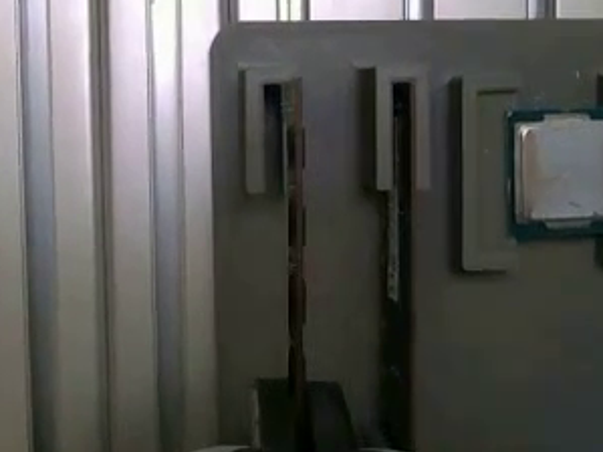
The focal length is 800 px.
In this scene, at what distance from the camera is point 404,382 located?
0.802 ft

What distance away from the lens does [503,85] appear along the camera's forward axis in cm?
23.6

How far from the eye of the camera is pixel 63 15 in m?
0.232

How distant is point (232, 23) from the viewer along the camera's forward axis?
0.771 ft

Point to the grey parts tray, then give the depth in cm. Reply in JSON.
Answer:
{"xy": [541, 354], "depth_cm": 25.9}

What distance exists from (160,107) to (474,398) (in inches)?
5.23

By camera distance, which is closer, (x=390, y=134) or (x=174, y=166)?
(x=390, y=134)

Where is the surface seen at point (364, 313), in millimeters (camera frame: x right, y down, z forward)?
(19, 26, 250)

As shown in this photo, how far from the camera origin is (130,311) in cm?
24.7

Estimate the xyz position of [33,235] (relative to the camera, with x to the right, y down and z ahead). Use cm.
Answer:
(-8.3, 0.3, 24.1)

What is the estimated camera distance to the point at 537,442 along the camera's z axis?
263mm

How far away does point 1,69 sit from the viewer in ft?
0.761

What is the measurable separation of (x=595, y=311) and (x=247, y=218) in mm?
113

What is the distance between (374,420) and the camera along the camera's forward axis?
0.827 ft

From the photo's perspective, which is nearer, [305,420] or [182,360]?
[305,420]

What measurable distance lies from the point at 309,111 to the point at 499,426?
115 mm

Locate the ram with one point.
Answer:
(293, 251)

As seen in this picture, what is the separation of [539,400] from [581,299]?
3.4 centimetres

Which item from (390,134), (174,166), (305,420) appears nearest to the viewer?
(305,420)
